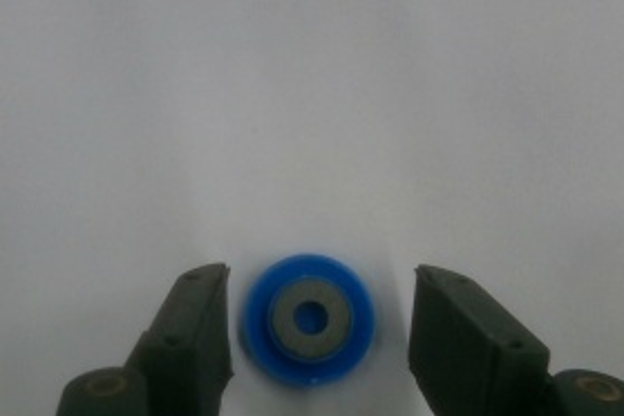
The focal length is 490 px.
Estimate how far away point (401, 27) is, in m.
0.125
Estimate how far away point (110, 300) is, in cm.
11.4
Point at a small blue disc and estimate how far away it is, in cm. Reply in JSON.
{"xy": [307, 320], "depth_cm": 11.2}
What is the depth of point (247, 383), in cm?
11.2
